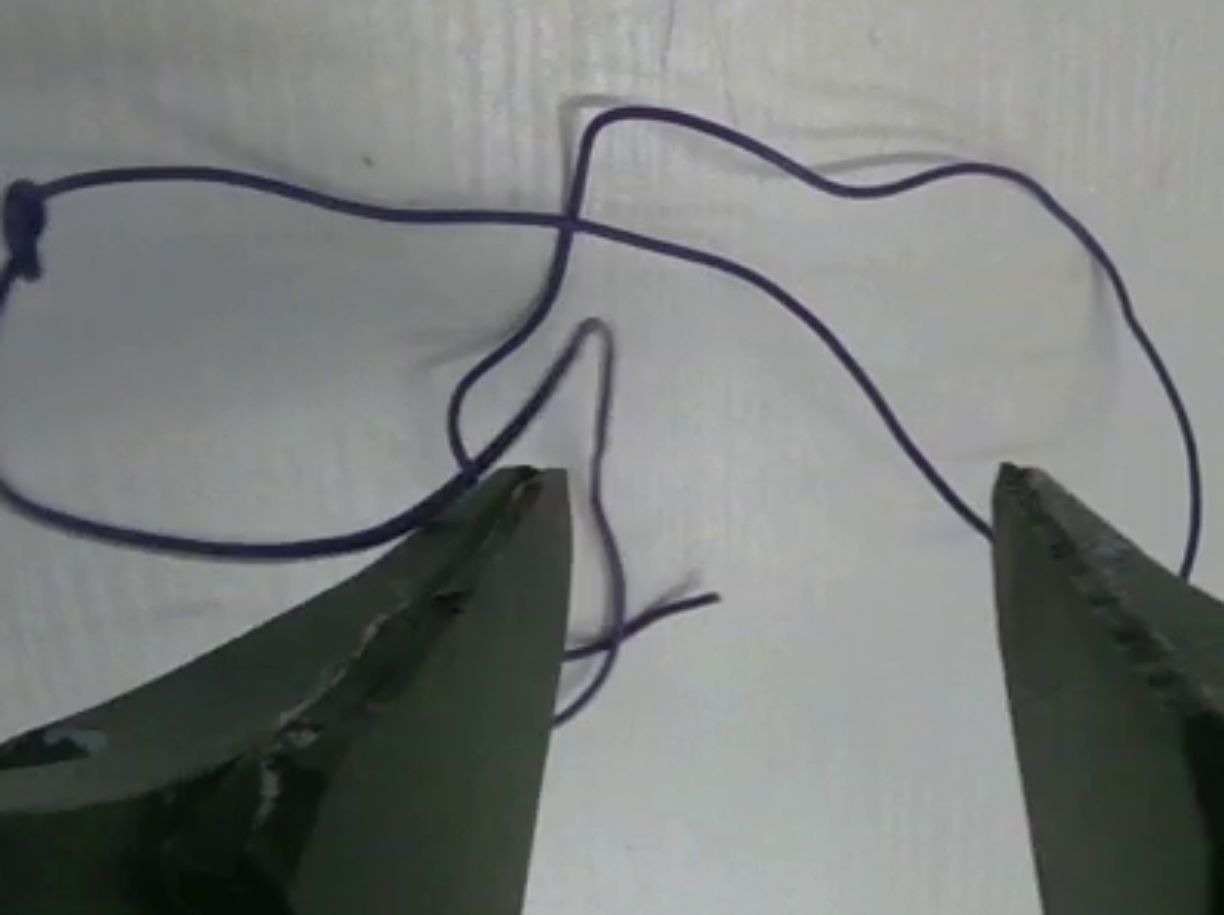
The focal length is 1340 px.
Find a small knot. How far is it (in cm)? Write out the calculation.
Position in the image: (26, 201)
Edges: (23, 180), (23, 278)
Size in pixels = 278 - 180 = 98 px
Physical size: about 1.3 cm
Depth = focal length * physical size / size in pixels = 1340 * 1.3 / 98 = 17.8 cm
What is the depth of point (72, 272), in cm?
17.5
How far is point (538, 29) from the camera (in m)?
0.19
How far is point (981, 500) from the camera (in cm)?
24.6
